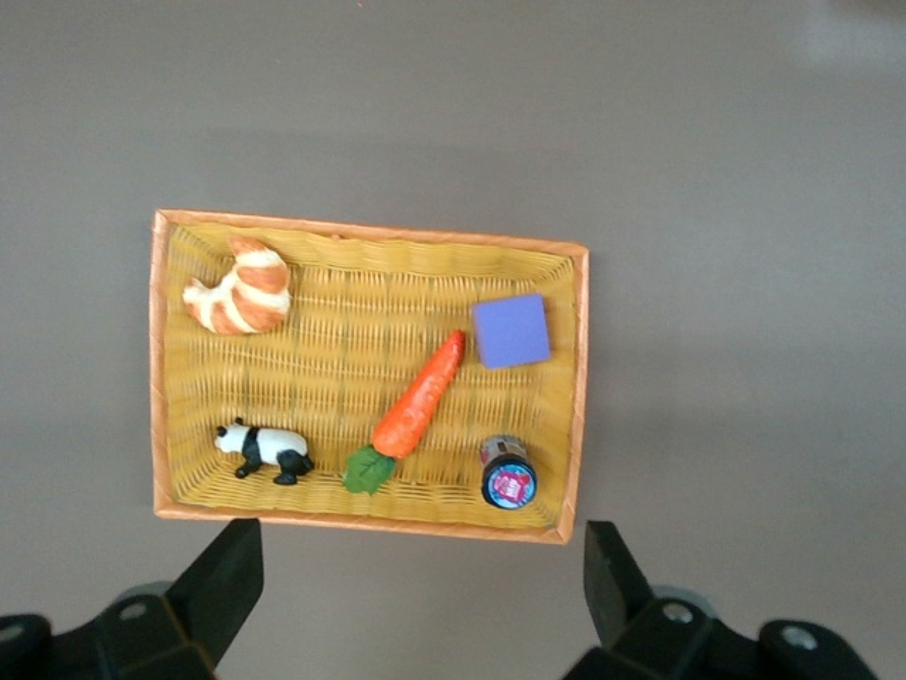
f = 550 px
Looking at this frame, should the TCP go left to align with the basket located at (378, 293)?
(A) Yes
(B) No
A
How should the TCP move vertically in its camera image, up or down, to point straight at the basket located at (378, 293)?
(A) up
(B) down
A
What forward distance along the approach axis separates the fingertips from the basket located at (378, 293)?
(A) 75.3 cm
(B) 21.3 cm
(C) 141.6 cm
(D) 40.0 cm
D
